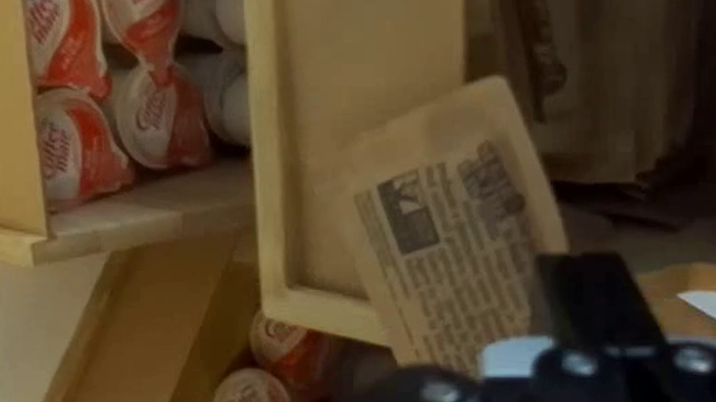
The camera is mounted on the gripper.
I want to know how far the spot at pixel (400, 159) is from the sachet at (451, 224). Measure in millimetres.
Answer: It's about 15 mm.
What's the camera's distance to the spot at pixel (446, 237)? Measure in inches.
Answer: I'd estimate 7.2 in.
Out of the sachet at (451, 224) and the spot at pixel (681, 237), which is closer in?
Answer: The sachet at (451, 224) is closest.
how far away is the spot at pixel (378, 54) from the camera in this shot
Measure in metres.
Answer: 0.199 m.
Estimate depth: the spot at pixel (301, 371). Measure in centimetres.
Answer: Its depth is about 41.7 cm.
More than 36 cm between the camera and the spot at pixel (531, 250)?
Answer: no
